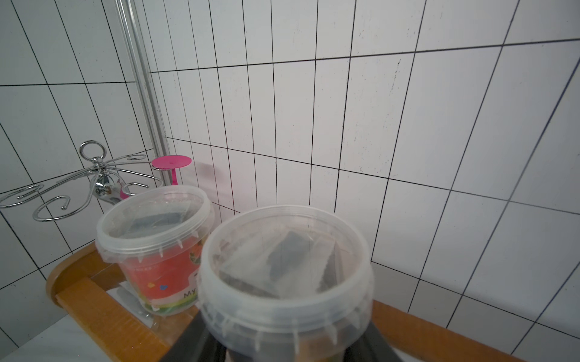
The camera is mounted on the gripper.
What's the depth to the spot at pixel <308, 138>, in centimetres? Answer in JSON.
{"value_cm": 36.2}

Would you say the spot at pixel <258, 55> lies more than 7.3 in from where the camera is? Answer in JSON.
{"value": true}

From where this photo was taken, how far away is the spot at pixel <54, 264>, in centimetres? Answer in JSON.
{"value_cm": 46.5}

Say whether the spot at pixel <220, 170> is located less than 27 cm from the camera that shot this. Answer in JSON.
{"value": false}

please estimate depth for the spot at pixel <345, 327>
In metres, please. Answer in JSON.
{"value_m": 0.068}

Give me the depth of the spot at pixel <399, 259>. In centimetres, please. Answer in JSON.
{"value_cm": 35.4}

